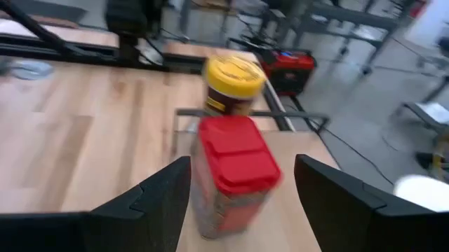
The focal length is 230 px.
1. Give the fingertip-relative position of the lid seen at (245, 171), gripper frame. (in cm)
right by 0.3, down by 2.1 and forward by 2.8
2. Lateral shift needed to align the end effector with the yellow-lidded round jar in cm?
left by 0.2
3. Ignoring left-right and up-down, how far ahead of the fingers along the gripper's pointing direction is the yellow-lidded round jar in cm?
8.2
